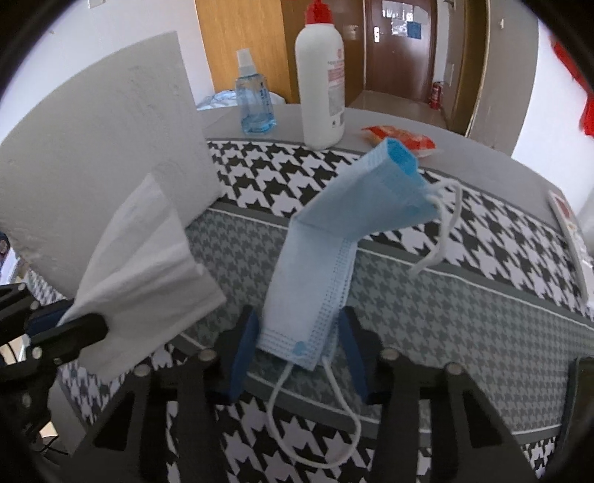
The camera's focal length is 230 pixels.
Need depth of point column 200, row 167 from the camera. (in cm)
16.7 centimeters

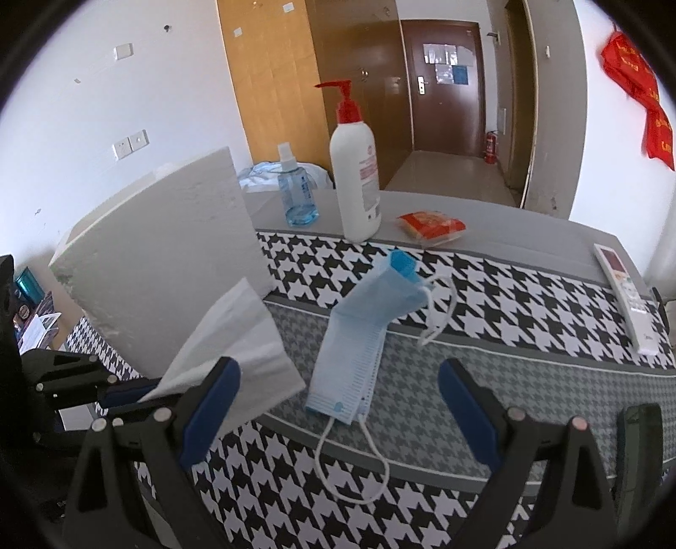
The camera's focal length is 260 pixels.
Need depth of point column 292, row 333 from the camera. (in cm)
23.3 centimeters

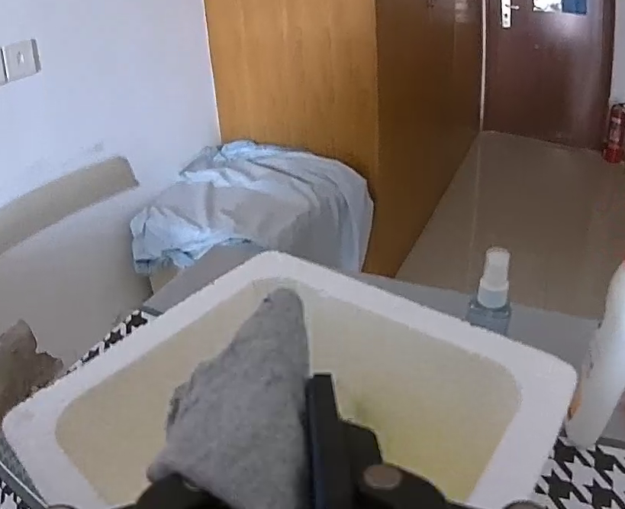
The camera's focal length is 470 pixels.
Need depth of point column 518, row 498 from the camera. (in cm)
12.5 centimeters

